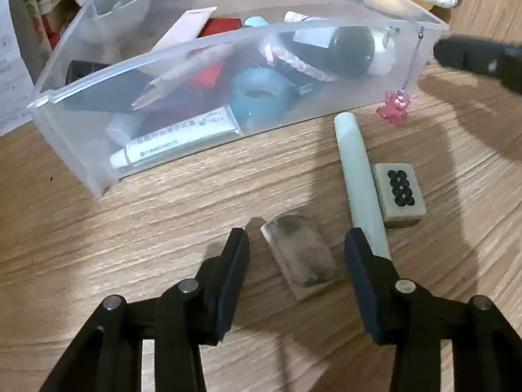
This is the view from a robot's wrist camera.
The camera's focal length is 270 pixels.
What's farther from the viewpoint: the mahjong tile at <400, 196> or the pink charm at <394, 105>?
pink charm
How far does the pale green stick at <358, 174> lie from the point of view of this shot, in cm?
14.1
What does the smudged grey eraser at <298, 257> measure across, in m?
0.025
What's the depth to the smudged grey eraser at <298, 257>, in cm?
11.7
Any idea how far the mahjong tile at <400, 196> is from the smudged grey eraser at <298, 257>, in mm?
62
